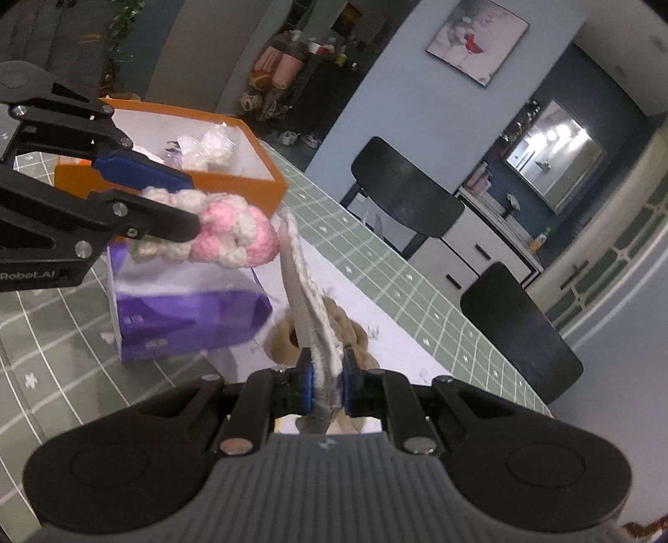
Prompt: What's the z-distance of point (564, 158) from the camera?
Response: 165.3 centimetres

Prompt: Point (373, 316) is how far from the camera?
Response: 48.3 centimetres

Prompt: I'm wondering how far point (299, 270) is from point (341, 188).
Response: 204.3 centimetres

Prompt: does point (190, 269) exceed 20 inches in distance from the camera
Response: no

